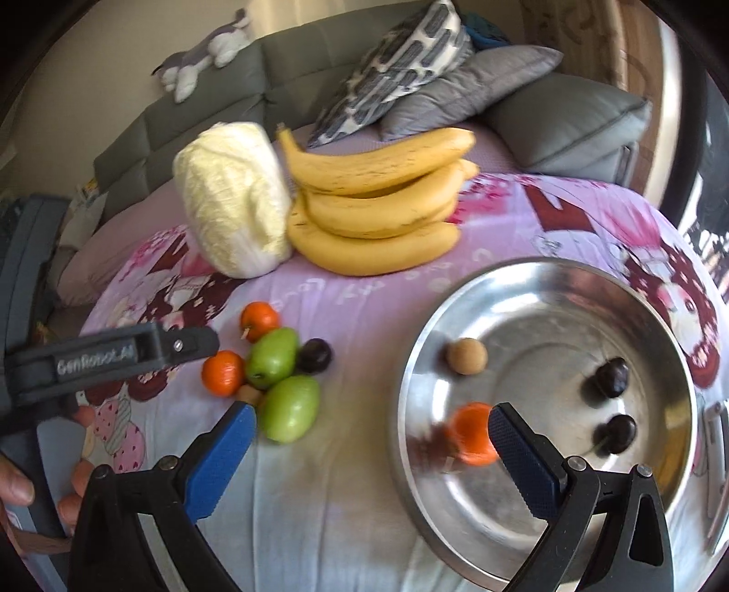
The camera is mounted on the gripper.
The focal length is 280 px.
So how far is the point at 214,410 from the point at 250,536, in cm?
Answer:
11.2
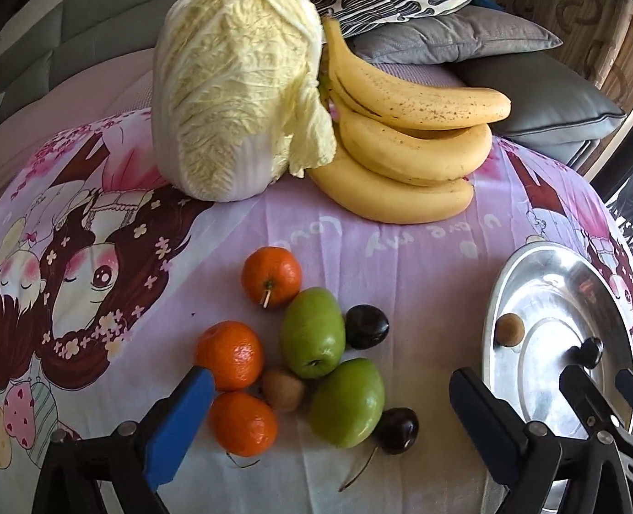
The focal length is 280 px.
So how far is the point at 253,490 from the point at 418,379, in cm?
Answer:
12.3
